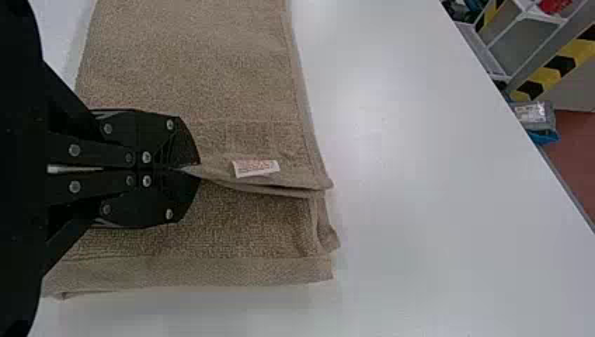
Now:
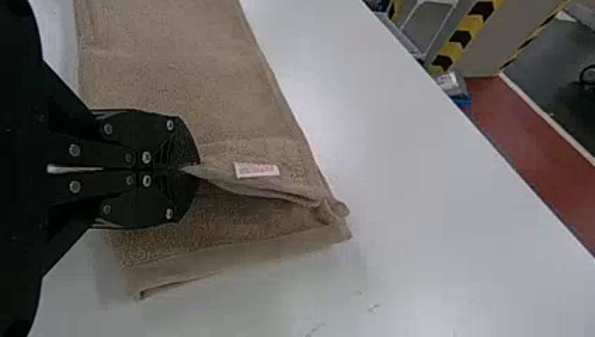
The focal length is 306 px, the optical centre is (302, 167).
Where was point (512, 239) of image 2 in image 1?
out of view
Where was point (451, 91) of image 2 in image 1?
[534, 125]
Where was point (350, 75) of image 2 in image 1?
[430, 139]
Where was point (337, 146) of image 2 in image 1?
[398, 254]
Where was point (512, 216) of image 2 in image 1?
out of view
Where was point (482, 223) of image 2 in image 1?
out of view
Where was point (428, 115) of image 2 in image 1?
[529, 212]
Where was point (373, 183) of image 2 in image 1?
[440, 321]
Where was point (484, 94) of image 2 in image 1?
[579, 133]
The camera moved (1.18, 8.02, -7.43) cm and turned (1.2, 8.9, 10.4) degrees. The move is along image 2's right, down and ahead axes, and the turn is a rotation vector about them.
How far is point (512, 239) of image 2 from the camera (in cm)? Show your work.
Same point in image 1: out of view, so can't triangulate
Estimated depth ≈ 30.6 cm
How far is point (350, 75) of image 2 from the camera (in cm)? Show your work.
Same point in image 1: (430, 139)
Lens distortion: small
With the camera's turn undone = (430, 139) rotated by (-1.2, -8.9, -10.4) degrees = (371, 129)
Parallax in y = 129 − 75 = 54 px
Pixels from centre = 129 − 167 = -38 px
Depth = (focal length × move down − pixels from centre × move ahead) / parallax = (306 × 8.02 − (-38) × (-7.43)) / 54 = (2454.12 − 282.34) / 54 = 2171.78 / 54 = 40.2 cm
